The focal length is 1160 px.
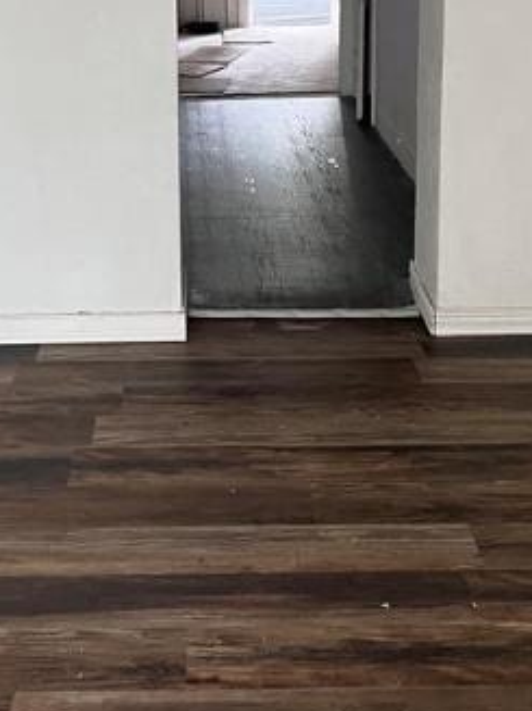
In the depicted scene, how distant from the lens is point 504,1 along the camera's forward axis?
11.3 ft

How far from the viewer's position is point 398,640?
244 centimetres

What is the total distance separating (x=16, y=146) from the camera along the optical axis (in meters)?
3.54

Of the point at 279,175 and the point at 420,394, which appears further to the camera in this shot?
the point at 279,175

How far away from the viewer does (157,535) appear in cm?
277

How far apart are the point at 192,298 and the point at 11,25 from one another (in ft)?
3.87

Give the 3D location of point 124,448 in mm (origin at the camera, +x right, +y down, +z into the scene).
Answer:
(-379, 243, 3150)

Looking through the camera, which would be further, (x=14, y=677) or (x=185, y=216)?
(x=185, y=216)

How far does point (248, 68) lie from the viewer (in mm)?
8875

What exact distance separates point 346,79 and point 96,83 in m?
4.38

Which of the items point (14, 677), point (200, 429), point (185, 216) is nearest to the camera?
point (14, 677)

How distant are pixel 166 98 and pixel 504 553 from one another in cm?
168

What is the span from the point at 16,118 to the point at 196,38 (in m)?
7.26

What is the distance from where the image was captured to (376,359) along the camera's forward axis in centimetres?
368

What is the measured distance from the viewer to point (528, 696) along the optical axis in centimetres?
230

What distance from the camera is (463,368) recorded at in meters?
3.62

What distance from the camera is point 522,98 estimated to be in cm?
355

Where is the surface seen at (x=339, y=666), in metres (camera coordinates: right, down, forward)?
(0.14, 0.59, 2.37)

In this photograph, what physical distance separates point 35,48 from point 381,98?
133 inches

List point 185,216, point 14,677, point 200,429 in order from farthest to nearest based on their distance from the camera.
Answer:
1. point 185,216
2. point 200,429
3. point 14,677

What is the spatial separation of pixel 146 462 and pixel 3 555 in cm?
52

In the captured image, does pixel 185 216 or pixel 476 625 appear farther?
pixel 185 216

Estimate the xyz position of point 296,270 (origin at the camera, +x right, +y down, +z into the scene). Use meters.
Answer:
(0.11, -0.32, 4.36)
